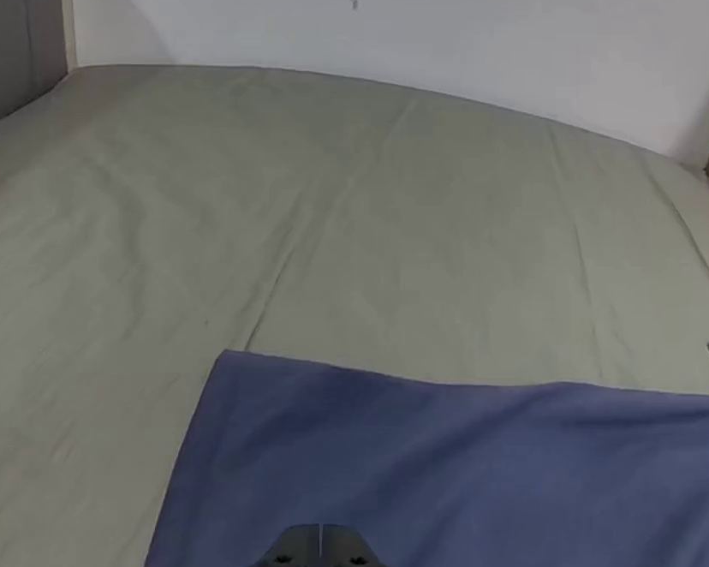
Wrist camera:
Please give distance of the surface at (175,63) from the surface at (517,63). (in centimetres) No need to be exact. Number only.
72

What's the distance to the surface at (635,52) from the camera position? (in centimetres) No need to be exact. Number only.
88

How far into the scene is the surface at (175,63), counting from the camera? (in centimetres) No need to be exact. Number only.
93

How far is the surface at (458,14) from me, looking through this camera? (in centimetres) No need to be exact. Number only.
87

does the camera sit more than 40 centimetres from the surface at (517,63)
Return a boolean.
True

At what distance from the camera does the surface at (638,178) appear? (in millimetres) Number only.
790

